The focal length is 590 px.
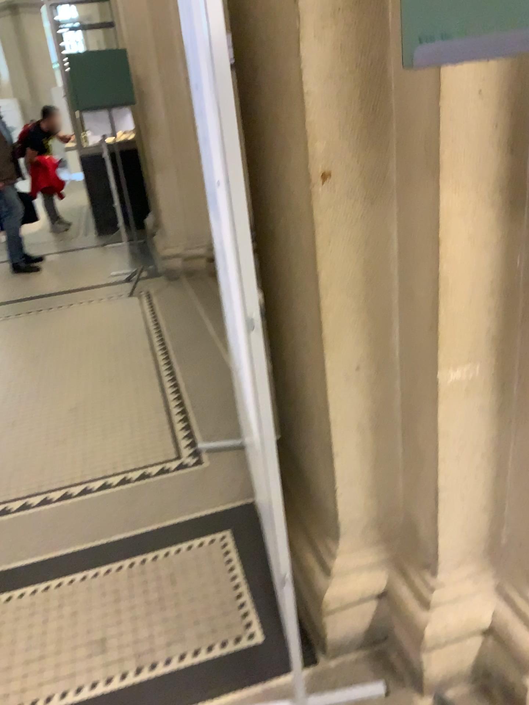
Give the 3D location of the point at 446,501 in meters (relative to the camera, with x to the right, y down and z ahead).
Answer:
(0.42, 0.35, 1.35)

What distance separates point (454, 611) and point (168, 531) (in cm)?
108

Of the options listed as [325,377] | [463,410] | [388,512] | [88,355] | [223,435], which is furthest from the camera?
[88,355]

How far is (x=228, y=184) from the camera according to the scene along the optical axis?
96cm

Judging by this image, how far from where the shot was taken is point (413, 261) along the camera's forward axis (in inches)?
47.2

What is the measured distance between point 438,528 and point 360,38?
1068 millimetres

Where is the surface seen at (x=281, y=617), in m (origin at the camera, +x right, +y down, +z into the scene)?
(0.04, 0.72, 1.58)

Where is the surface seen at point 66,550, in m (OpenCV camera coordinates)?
(-0.71, 0.72, 2.11)

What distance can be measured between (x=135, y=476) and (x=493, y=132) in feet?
6.39

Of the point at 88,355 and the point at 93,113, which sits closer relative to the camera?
the point at 88,355

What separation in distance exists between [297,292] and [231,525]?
1.07m

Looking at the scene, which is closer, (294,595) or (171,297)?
(294,595)

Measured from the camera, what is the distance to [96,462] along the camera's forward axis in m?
2.61

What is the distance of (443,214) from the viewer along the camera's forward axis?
108 cm

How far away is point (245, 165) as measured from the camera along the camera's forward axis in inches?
61.9

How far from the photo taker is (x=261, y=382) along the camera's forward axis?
3.88ft

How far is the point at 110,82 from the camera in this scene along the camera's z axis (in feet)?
14.4

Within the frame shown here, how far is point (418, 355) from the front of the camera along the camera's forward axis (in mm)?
1260

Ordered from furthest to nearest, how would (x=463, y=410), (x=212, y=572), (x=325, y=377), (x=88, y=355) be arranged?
(x=88, y=355) → (x=212, y=572) → (x=325, y=377) → (x=463, y=410)

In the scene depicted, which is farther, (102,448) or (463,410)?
(102,448)

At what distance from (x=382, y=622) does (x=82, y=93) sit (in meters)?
4.26

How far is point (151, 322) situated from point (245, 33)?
9.55 feet

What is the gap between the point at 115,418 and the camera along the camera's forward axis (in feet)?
9.69
